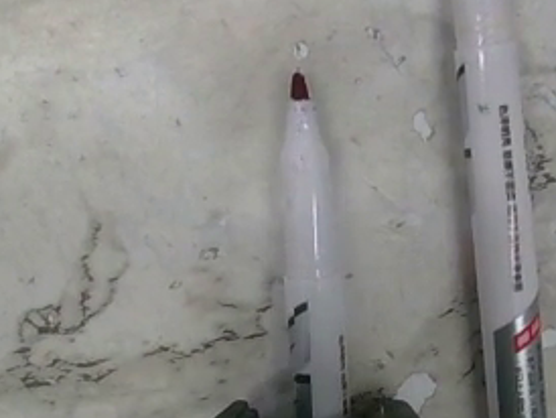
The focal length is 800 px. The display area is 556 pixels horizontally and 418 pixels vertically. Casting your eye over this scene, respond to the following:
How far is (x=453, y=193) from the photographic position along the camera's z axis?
13.8cm

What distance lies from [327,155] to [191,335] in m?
0.041

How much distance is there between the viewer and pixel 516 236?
12.8cm

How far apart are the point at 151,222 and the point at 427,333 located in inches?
2.10

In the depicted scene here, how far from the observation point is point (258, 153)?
14.0 cm

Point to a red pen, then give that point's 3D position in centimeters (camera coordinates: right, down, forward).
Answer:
(492, 207), at (3.5, 0.0, 12.9)

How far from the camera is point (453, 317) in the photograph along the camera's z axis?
14.2 centimetres

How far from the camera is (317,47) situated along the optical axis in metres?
0.136

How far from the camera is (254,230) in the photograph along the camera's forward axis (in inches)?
5.60

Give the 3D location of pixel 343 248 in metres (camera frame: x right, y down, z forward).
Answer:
(0.012, 0.007, 0.141)

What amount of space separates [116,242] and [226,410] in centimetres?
3.6

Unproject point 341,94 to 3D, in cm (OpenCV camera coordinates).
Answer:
(1.1, -1.9, 13.7)

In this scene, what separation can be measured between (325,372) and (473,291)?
0.100 feet

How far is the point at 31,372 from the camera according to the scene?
15.1 cm

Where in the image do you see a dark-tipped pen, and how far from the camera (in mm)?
[321, 309], 140 mm

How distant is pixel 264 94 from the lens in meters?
0.138
